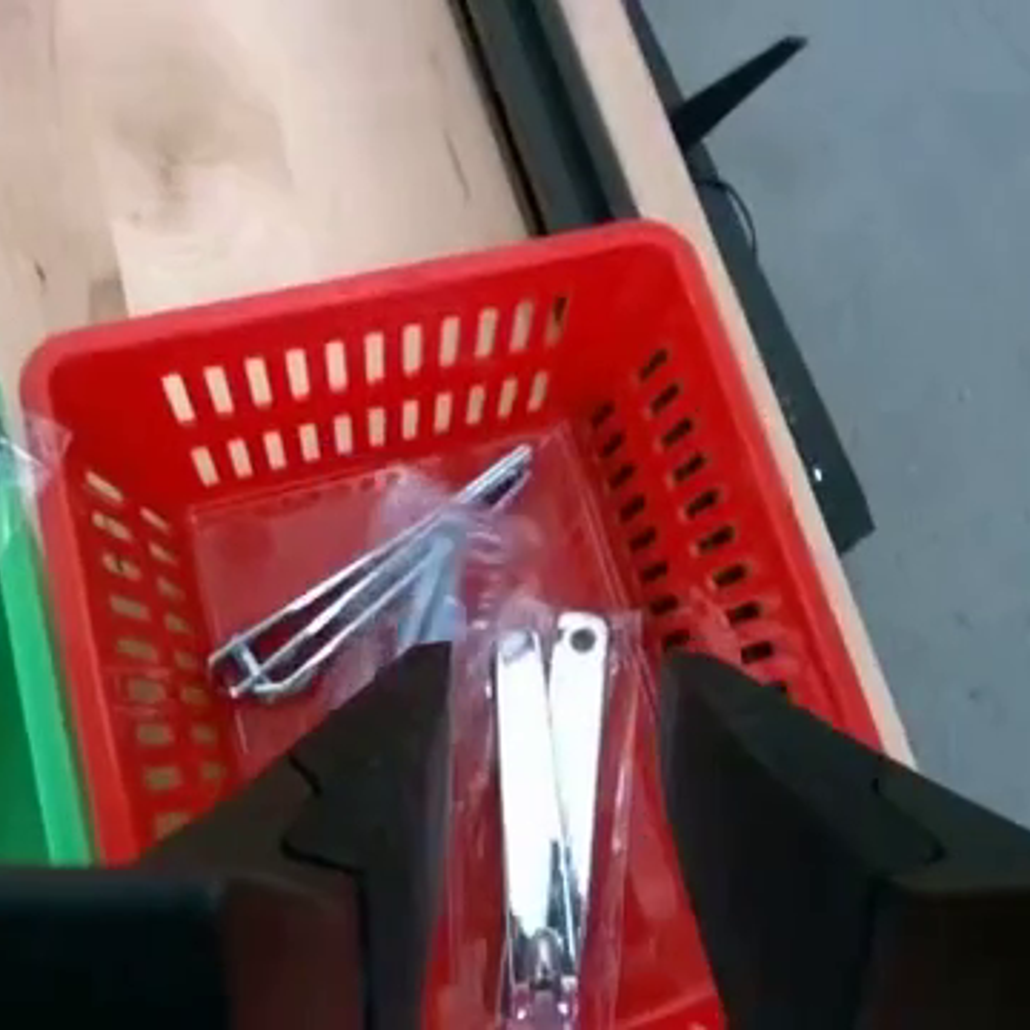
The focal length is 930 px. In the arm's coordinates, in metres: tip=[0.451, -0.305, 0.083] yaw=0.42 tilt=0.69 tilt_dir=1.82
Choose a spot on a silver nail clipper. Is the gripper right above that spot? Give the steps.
Silver nail clipper: pixel (545, 662)
Spot straight below the gripper: (469, 737)
Error right in the image ≈ 0.015 m
Error up in the image ≈ 0.015 m
Image right, in the arm's axes = (cos(yaw), sin(yaw)) = (cos(0.42), sin(0.42)) = (0.913, 0.408)
Image up, in the arm's axes = (-sin(yaw), cos(yaw)) = (-0.408, 0.913)
Move = error right × image right + error up × image up = 0.015 × (0.913, 0.408) + 0.015 × (-0.408, 0.913) = (0.008, 0.020) m
New position = tip + move = (0.451, -0.305) + (0.008, 0.020) = (0.459, -0.285) m
Length of the move = √(0.008² + 0.020²) = 0.022 m
Lined up (within 0.02 m)? 0.022 ≥ 0.02, so no
